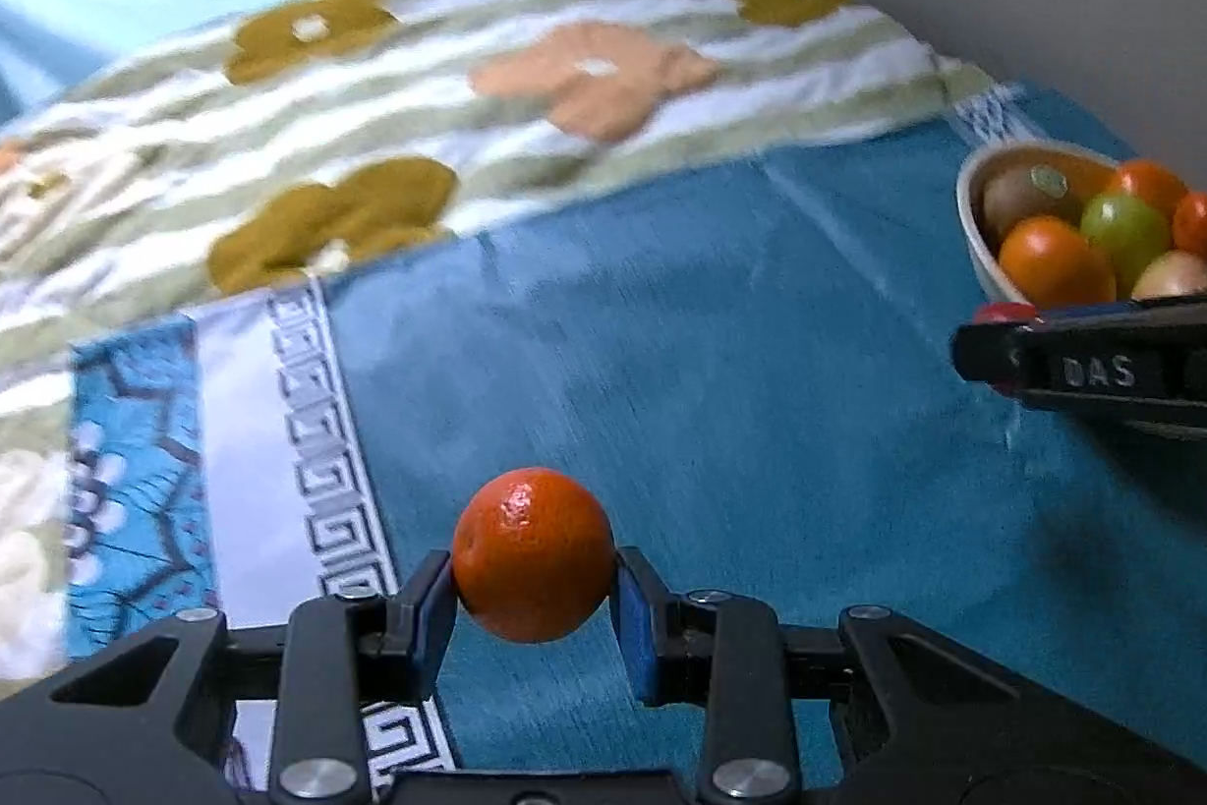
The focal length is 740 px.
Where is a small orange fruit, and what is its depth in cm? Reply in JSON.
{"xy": [534, 555], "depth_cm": 13.2}
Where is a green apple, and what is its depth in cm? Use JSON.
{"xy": [1123, 227], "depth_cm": 24.4}
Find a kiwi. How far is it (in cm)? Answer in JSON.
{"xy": [1025, 192], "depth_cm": 28.0}
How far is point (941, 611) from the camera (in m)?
0.206
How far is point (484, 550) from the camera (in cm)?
13.5
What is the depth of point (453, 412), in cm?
27.4
